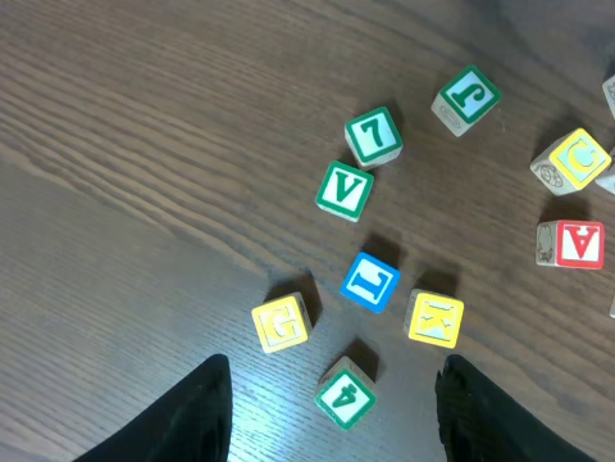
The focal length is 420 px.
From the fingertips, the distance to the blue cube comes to 7 inches.
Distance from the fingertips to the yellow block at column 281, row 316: 7 inches.
